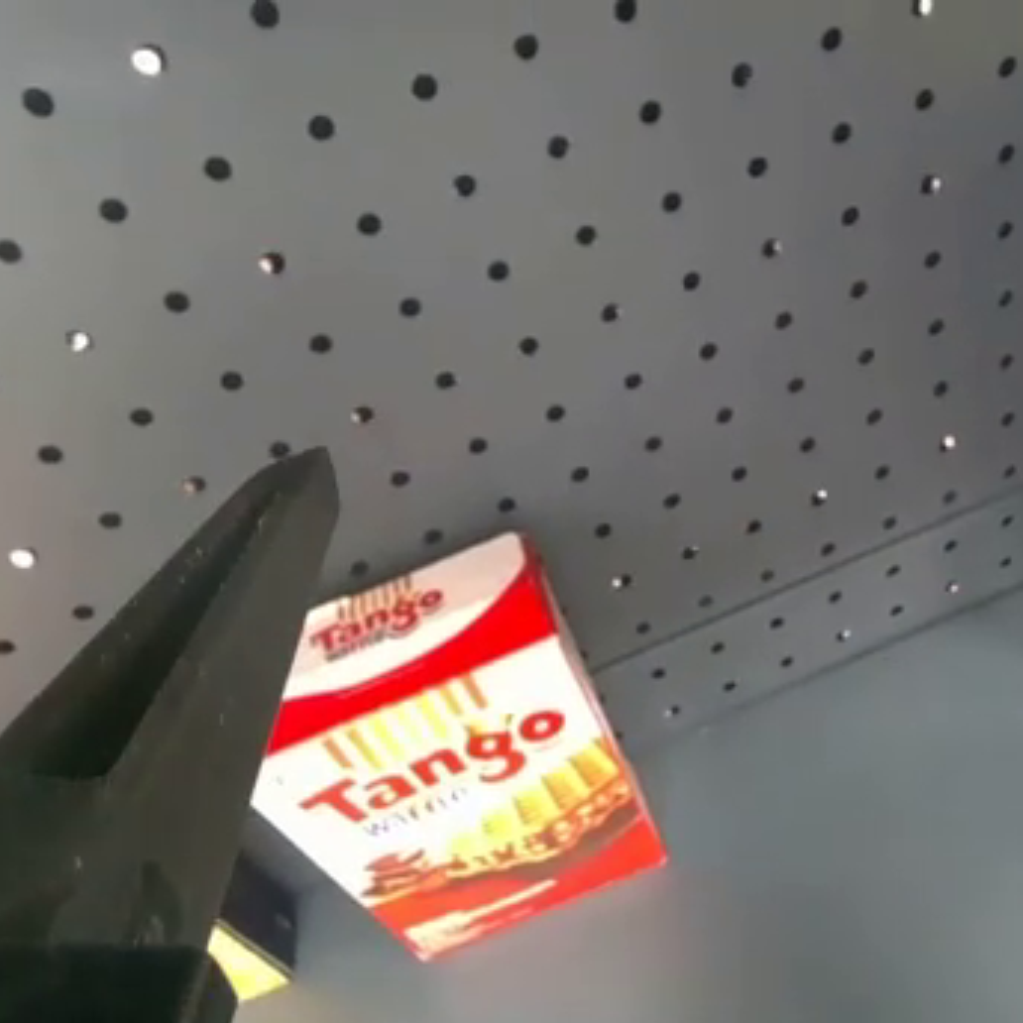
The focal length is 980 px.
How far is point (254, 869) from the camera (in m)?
0.373
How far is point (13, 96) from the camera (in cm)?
20.2
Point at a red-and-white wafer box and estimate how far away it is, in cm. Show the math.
Location: (447, 783)
Endpoints: (271, 823), (594, 693)
Apparent size = √((594 - 271)² + (823 - 693)²) = 348 px
Physical size ≈ 10.1 cm
Depth = focal length · physical size / apparent size = 980 · 10.1 / 348 = 28.4 cm
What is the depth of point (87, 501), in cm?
26.3
